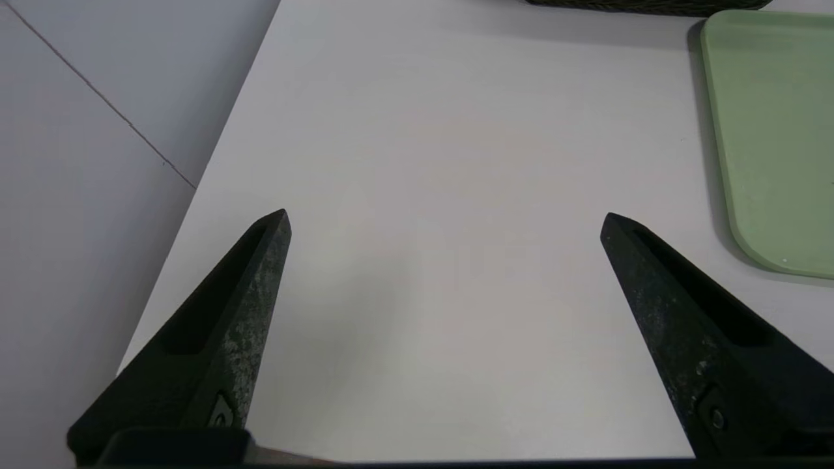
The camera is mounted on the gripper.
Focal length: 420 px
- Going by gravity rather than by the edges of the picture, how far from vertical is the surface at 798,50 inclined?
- 89°.
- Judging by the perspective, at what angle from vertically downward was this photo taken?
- 26°.
